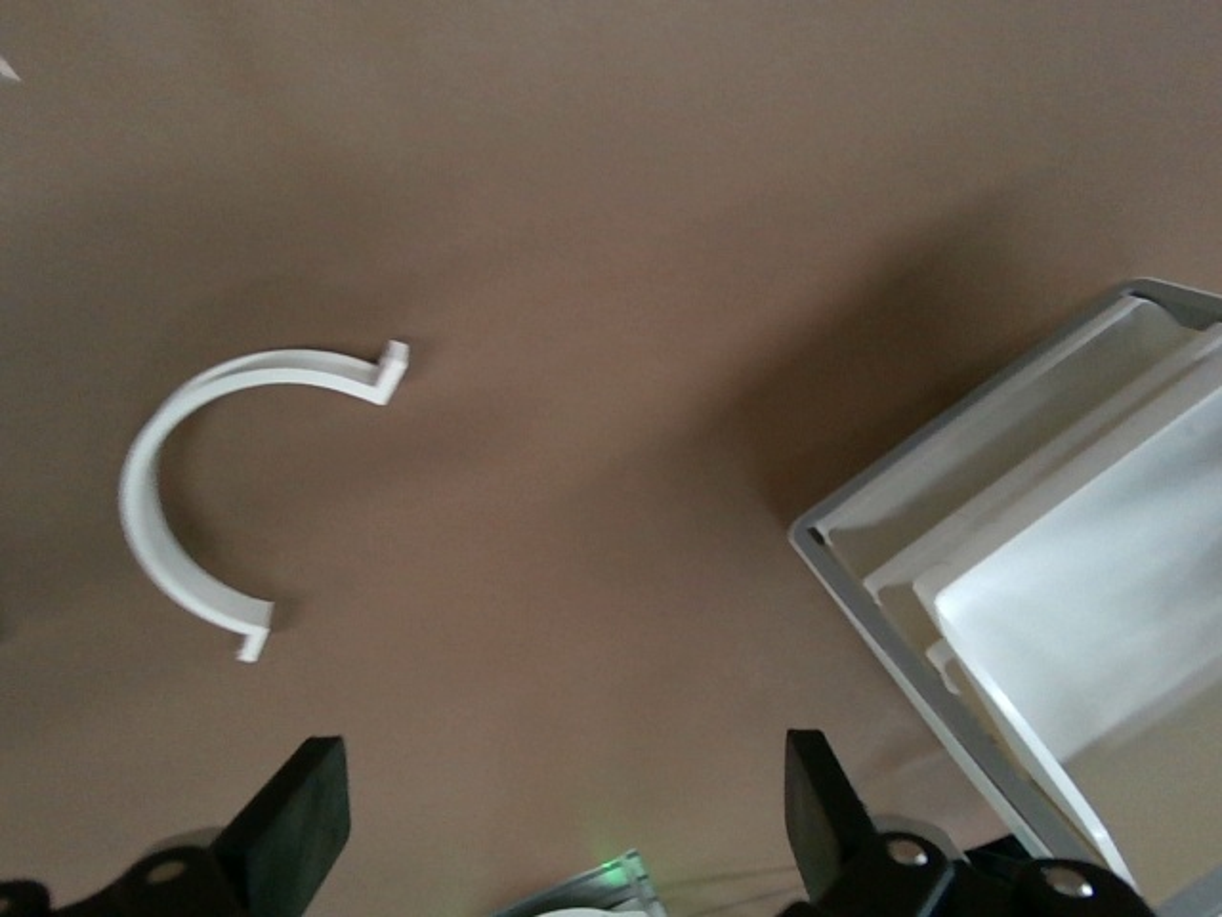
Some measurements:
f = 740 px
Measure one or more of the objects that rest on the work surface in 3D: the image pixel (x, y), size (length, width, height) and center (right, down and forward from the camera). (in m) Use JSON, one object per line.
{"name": "white curved plastic part", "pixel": [147, 533], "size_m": [0.193, 0.093, 0.021], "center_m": [-0.185, 0.009, 0.368]}

